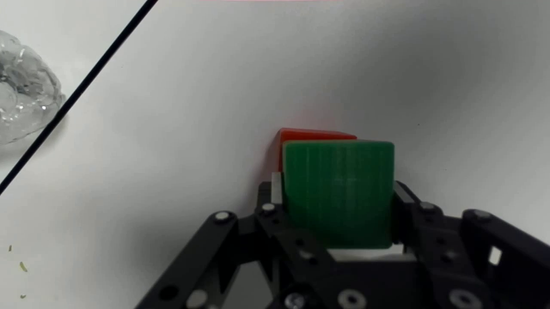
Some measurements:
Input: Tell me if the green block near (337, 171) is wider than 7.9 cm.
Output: no
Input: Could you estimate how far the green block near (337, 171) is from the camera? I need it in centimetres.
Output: 13.7 cm
